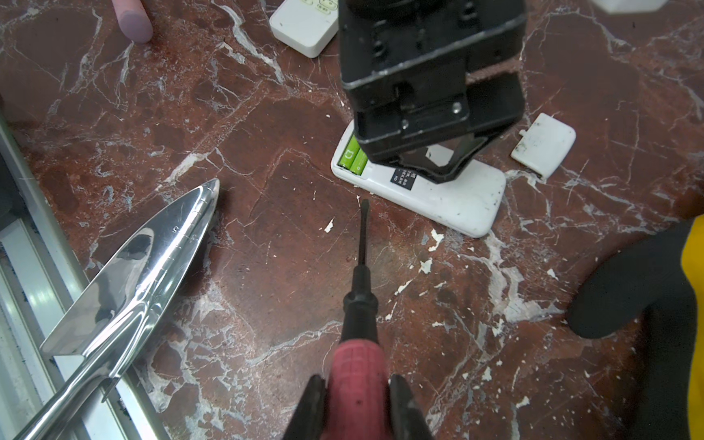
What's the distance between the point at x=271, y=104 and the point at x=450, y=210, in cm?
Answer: From the point at x=271, y=104 to the point at x=450, y=210 it is 18.5 cm.
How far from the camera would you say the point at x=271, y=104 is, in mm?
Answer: In this image, the depth of the point at x=271, y=104 is roughly 261 mm.
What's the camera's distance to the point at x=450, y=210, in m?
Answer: The depth of the point at x=450, y=210 is 0.207 m.
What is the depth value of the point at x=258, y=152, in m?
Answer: The camera is separated from the point at x=258, y=152 by 0.248 m.
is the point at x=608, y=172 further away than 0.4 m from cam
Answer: nope
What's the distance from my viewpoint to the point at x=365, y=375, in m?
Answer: The z-distance from the camera to the point at x=365, y=375 is 0.082 m.
